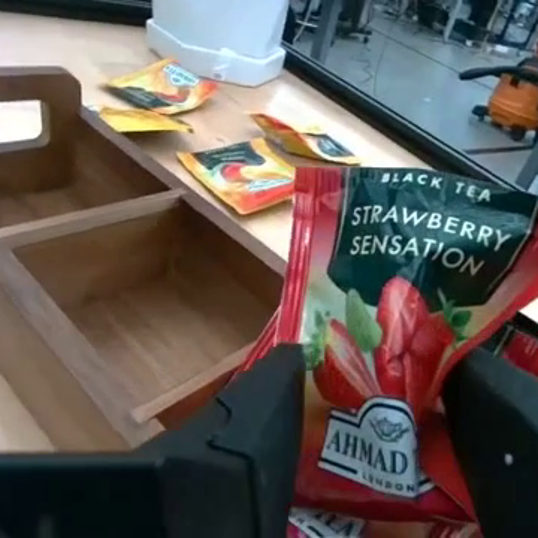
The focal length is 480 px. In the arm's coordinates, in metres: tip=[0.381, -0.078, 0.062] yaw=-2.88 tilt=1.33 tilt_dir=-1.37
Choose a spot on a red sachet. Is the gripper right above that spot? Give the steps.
Red sachet: at (407, 323)
Spot straight below the gripper: (373, 352)
Error right in the image ~ 0.000 m
Error up in the image ~ -0.011 m, after correcting for the viewing angle (in raw pixels, the point is above the landing spot)
Image right, in the arm's axes = (cos(yaw), sin(yaw)) = (cos(-2.88), sin(-2.88)) = (-0.966, -0.259)
Image up, in the arm's axes = (-sin(yaw), cos(yaw)) = (0.259, -0.966)
Move = error right * image right + error up * image up = 0.000 * (-0.966, -0.259) + (-0.011) * (0.259, -0.966) = (-0.003, 0.011) m
New position = tip + move = (0.381, -0.078) + (-0.003, 0.011) = (0.378, -0.067) m
Distance to move = sqrt((-0.003)**2 + 0.011**2) = 0.011 m
Lined up (within 0.02 m)? 0.011 < 0.02, so yes
